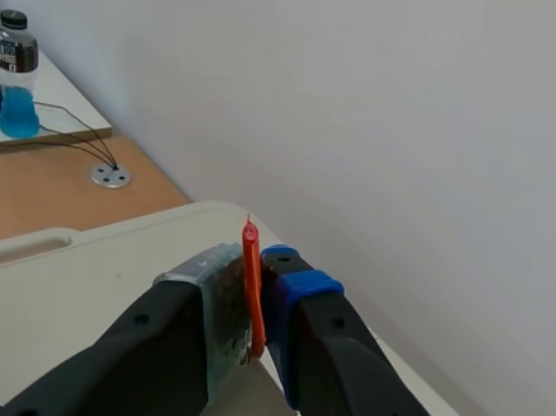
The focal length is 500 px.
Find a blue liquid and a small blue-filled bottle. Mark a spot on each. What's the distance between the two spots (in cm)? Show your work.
Blue liquid: at (19, 118), depth ≈ 92.2 cm
Small blue-filled bottle: at (13, 42), depth ≈ 81.2 cm
Difference in the image plane ≈ 11.0 cm
Depth difference = 92.2 − 81.2 = 11.0 cm
Total distance = √(difference in the image plane² + depth difference²) = √(11.0² + 11.0²) = 15.6 cm
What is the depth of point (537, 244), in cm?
54.9
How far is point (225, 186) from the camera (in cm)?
88.7
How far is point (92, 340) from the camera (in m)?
0.444
